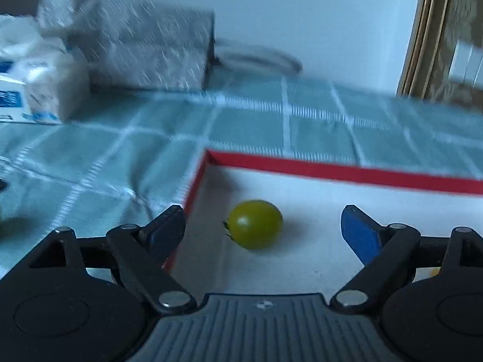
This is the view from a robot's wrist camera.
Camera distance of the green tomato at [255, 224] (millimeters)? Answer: 185 mm
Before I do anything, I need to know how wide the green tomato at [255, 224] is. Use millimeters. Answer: 36 mm
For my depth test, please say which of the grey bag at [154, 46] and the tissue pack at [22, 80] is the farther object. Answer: the grey bag
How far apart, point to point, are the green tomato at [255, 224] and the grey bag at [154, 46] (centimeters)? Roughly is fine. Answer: 32 cm
